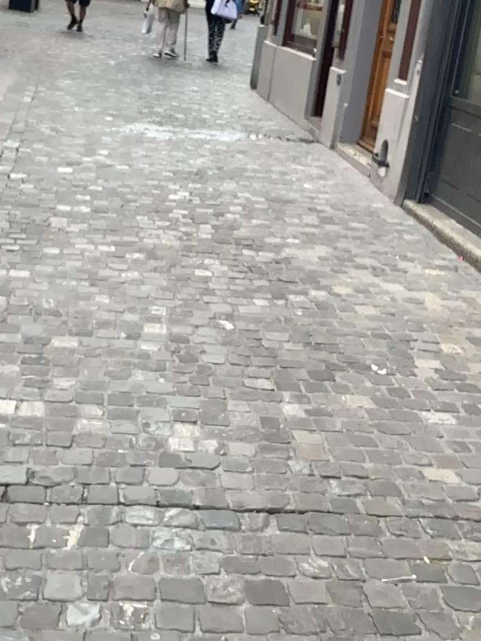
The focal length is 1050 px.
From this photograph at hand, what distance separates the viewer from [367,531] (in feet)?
9.20

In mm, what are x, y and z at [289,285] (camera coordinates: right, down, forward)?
(222, -159, 4790)

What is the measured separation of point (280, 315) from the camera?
4.39m

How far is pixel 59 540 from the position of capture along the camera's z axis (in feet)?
8.45

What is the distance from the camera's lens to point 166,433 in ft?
10.5

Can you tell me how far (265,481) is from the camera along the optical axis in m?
2.99

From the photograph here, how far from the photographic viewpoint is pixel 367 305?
4687 millimetres

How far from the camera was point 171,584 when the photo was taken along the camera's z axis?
2455mm

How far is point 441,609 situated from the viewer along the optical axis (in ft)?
8.21

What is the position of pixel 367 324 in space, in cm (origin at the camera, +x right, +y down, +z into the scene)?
(53, 2, 443)

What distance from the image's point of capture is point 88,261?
468cm
